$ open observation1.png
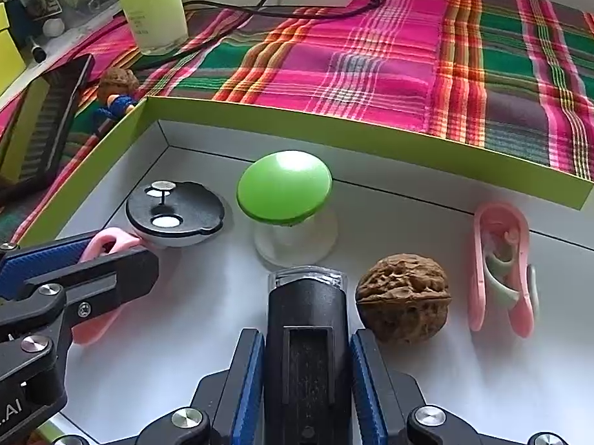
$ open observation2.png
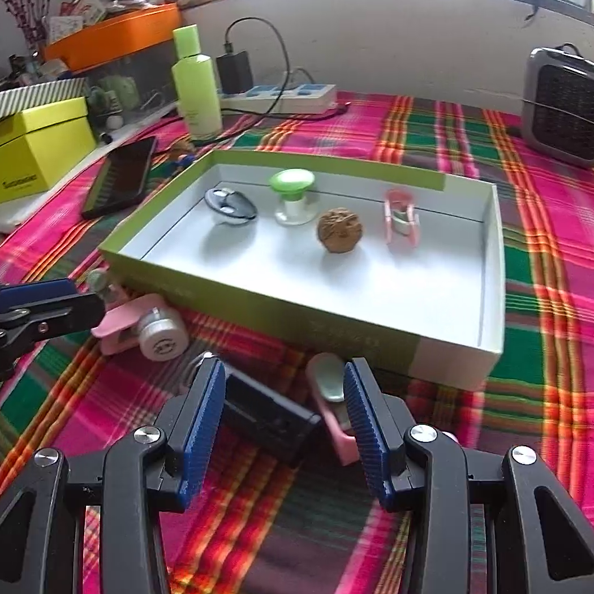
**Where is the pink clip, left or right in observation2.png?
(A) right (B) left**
A

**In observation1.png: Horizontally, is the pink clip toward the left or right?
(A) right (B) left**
A

